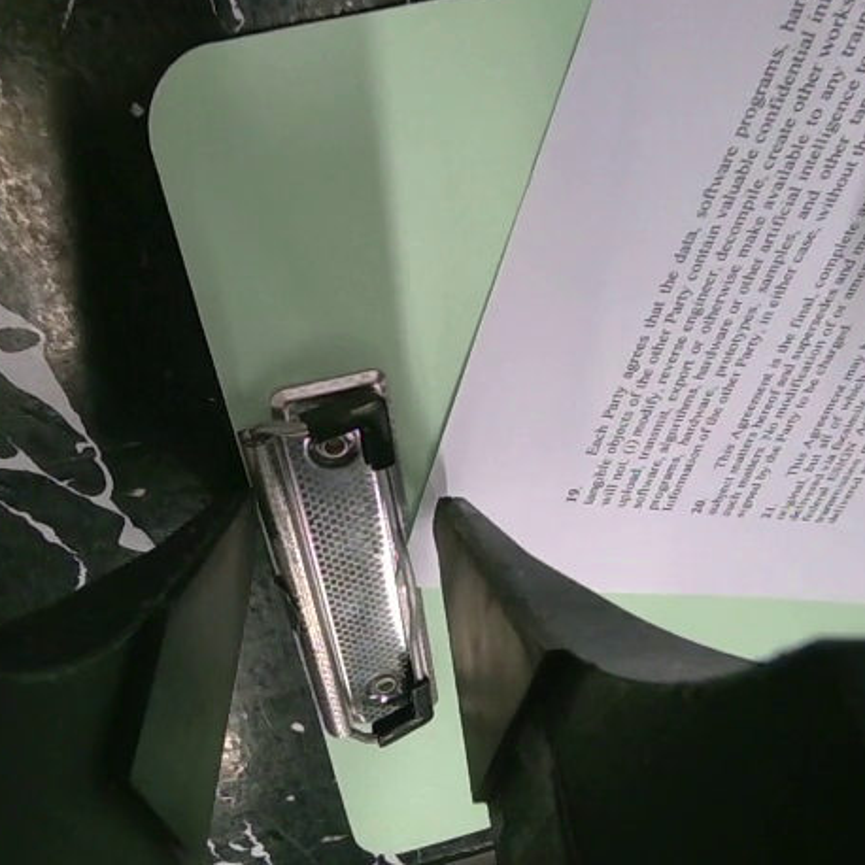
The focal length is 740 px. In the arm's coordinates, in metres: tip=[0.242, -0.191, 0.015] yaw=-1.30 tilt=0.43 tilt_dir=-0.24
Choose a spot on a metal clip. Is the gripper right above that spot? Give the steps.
Metal clip: at (322, 459)
Going straight down, the gripper lands at: (342, 514)
Gap right in the picture ≈ -0.004 m
Gap up in the picture ≈ 0.015 m
Picture right, in the arm's axes = (cos(yaw), sin(yaw)) = (cos(-1.30), sin(-1.30)) = (0.267, -0.964)
Picture up, in the arm's axes = (-sin(yaw), cos(yaw)) = (0.964, 0.267)
Move = gap right × picture right + gap up × picture up = -0.004 × (0.267, -0.964) + 0.015 × (0.964, 0.267) = (0.013, 0.008) m
Target = tip + move = (0.242, -0.191) + (0.013, 0.008) = (0.255, -0.183) m
Length of the move = √(0.013² + 0.008²) = 0.015 m
Lined up (within 0.02 m)? 0.015 < 0.02, so yes
